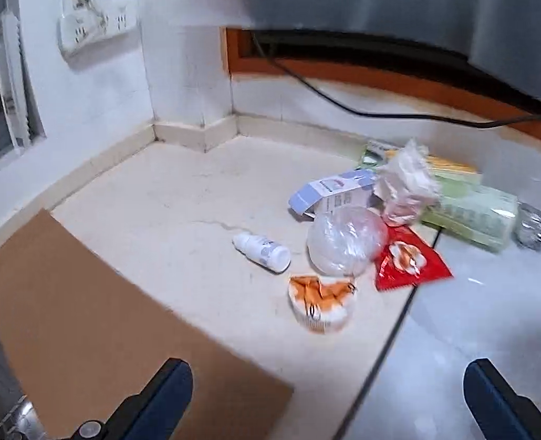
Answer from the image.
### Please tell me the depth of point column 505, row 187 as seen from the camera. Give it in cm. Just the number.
34.3

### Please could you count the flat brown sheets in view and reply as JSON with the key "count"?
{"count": 1}

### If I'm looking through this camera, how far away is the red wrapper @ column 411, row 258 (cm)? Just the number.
28.3

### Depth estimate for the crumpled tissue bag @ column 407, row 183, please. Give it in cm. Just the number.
29.7

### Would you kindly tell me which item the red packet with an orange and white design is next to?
It is next to the crumpled, see-through plastic ball.

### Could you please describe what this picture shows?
A gripper's dark fingertips reach over a pale surface holding a group of small items, including crumpled plastic, wrappers and bottles, with a flat brown sheet on the left.

